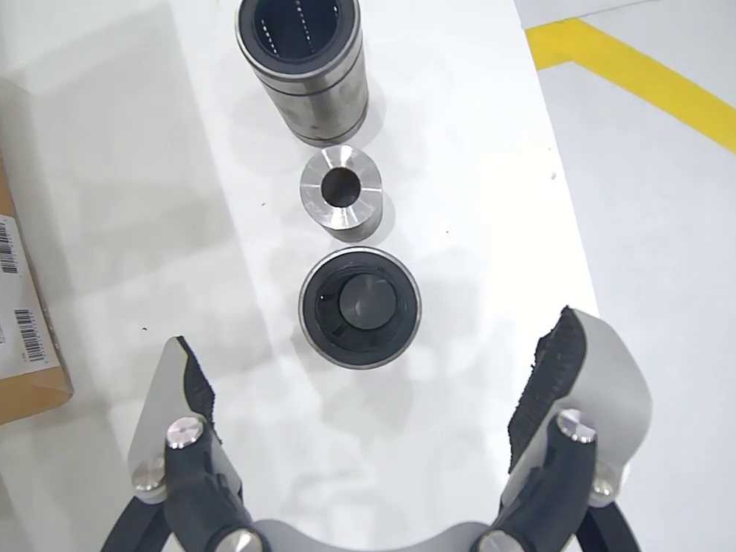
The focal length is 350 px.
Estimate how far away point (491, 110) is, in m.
0.201
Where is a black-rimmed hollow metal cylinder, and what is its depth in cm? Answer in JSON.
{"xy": [297, 26], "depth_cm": 16.0}
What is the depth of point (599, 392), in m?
0.083
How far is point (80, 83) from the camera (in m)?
0.206
